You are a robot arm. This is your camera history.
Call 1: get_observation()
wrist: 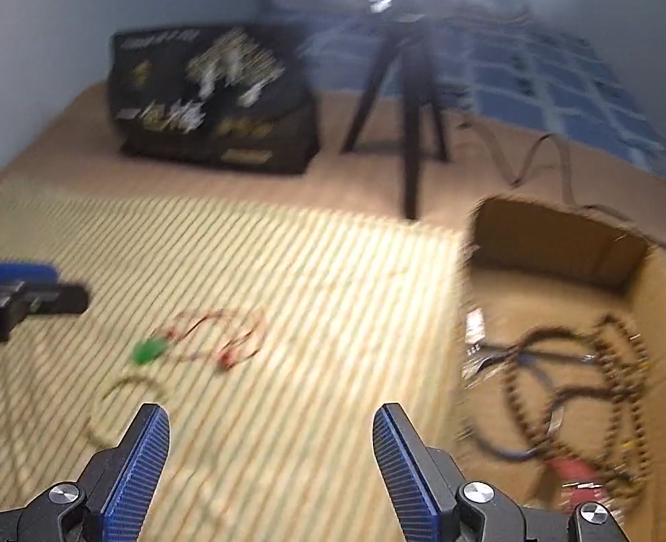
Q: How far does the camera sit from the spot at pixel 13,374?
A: 24.7 cm
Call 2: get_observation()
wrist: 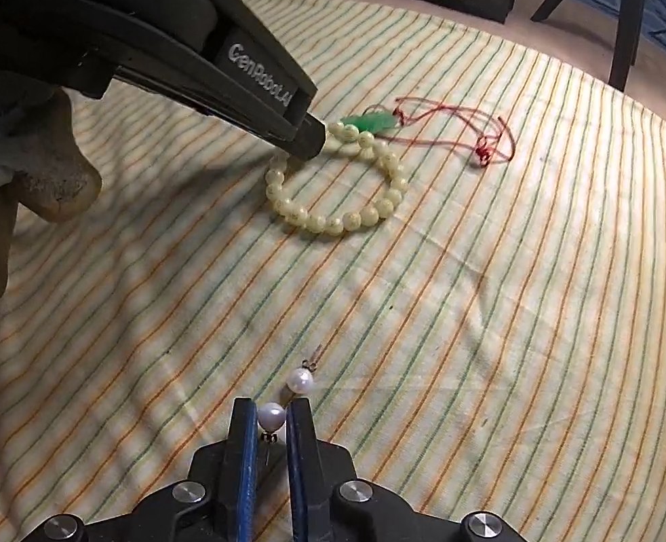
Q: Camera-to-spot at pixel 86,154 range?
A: 19.5 cm
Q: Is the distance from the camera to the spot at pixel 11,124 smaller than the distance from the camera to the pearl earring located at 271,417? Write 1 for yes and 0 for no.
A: 1
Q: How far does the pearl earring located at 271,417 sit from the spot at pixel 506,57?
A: 28.2 cm
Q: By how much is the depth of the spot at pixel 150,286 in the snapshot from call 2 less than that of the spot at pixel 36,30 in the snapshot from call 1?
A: 28.8 cm
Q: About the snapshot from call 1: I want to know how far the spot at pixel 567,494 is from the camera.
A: 15.0 cm
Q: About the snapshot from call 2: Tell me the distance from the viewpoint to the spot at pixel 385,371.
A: 13.8 cm
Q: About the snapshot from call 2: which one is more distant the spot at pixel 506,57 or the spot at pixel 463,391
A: the spot at pixel 506,57
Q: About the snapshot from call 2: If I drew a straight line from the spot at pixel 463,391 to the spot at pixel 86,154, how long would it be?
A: 21.7 cm
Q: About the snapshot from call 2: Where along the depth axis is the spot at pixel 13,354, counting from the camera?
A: 13.5 cm
